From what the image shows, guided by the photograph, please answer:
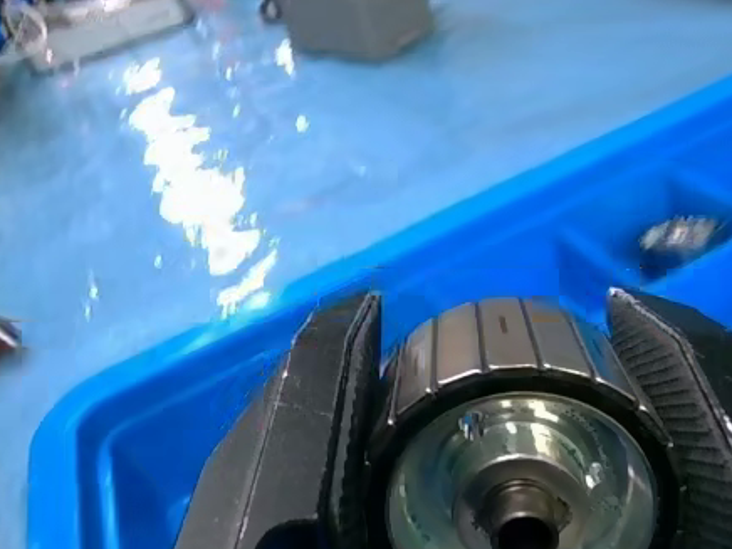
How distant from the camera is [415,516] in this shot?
0.07 metres

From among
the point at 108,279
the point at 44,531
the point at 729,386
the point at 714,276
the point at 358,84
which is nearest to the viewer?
the point at 729,386

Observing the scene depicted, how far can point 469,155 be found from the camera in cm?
36.7

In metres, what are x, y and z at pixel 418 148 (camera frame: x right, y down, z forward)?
(0.032, -0.075, 0.391)

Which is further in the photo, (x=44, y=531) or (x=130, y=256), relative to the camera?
(x=130, y=256)

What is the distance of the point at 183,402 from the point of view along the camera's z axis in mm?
200

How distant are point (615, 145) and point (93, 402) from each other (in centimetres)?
19.3

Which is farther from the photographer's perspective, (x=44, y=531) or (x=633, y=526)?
(x=44, y=531)

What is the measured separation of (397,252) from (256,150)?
0.896ft

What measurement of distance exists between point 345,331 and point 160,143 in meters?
0.48

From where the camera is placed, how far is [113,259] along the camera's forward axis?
1.284 ft

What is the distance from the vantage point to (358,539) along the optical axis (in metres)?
0.07

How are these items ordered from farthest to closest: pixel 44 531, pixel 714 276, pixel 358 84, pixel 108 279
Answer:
1. pixel 358 84
2. pixel 108 279
3. pixel 714 276
4. pixel 44 531

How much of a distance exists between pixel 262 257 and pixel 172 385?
0.15 meters

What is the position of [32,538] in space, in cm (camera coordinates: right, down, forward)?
(-7.8, 6.2, 16.3)

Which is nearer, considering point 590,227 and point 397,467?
point 397,467

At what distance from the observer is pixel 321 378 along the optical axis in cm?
7.4

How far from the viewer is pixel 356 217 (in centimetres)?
34.6

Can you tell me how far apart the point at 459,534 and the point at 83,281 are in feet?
1.15

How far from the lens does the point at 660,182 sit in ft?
0.80

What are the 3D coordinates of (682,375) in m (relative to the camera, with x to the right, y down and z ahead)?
(0.036, 0.011, 0.072)

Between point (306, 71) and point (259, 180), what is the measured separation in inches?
7.42

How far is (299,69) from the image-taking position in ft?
1.89
